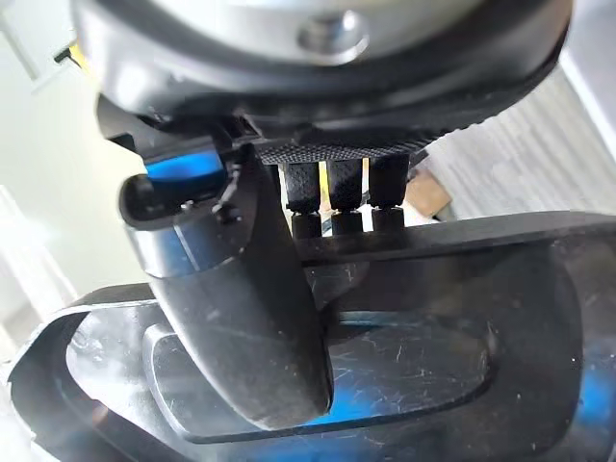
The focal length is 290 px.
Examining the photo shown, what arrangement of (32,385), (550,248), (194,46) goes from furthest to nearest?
1. (32,385)
2. (550,248)
3. (194,46)

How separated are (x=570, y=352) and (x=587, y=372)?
0.039 feet

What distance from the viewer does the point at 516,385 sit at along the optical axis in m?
0.12

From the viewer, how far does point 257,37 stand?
42 mm

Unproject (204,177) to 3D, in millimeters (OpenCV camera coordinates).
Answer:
(-22, -14, 61)

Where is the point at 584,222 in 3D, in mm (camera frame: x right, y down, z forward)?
(94, -6, 97)

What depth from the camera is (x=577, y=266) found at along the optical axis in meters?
0.10

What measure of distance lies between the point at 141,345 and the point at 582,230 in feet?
0.58

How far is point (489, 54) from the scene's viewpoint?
0.04 m

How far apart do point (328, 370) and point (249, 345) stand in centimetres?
3.4

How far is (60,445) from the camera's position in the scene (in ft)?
0.49

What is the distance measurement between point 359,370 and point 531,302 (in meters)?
0.07

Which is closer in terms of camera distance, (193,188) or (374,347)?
(193,188)

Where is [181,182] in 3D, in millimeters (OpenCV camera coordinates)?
(-27, -13, 61)

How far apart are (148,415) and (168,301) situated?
12.2 centimetres

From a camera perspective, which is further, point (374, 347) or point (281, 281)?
point (374, 347)

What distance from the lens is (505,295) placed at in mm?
107

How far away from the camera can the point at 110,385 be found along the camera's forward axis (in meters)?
0.14

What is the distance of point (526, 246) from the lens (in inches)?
4.03

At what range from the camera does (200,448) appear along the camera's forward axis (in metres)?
0.15

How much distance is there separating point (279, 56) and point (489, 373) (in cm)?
13.4

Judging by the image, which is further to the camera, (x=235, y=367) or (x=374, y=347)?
(x=374, y=347)

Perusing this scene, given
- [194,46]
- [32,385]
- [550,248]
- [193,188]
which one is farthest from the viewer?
[32,385]
